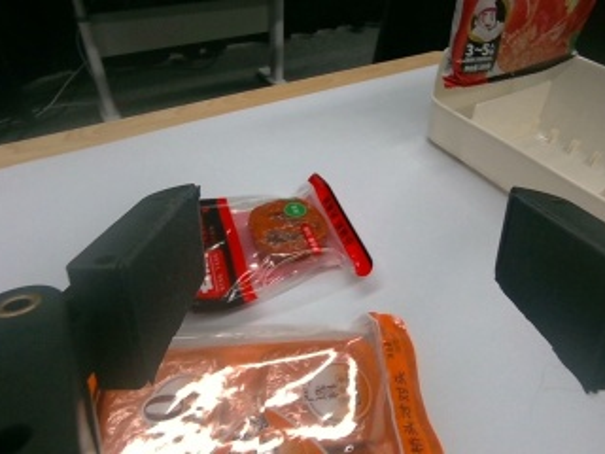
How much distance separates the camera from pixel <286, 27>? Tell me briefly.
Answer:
It's 2342 millimeters away.
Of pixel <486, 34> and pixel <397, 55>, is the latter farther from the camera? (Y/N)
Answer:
Y
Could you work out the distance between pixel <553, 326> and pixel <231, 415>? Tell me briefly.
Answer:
approx 168 millimeters
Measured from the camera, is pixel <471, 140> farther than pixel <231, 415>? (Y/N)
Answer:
Y
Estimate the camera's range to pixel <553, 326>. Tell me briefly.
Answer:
84 millimeters.
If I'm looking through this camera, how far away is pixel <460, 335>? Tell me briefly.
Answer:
Looks like 267 millimeters.
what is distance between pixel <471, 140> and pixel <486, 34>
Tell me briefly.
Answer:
~94 millimeters
